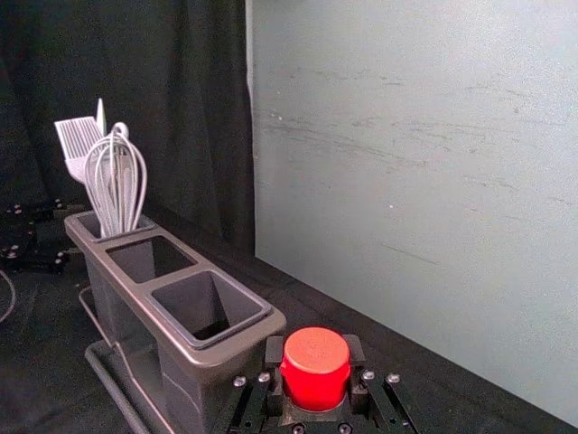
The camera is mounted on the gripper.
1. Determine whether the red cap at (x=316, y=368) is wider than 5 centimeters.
No
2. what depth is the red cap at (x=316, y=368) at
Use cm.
About 13 centimeters from the camera.
